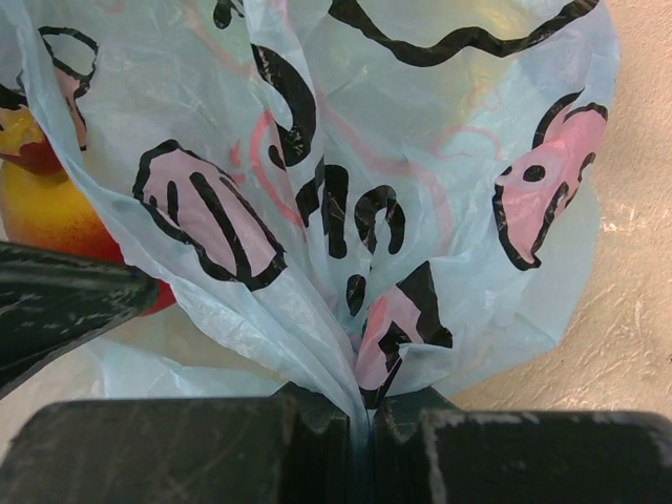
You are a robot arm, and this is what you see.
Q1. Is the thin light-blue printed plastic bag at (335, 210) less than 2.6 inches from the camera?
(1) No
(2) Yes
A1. (1)

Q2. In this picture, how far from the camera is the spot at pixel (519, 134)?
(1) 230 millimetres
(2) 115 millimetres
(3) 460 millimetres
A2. (2)

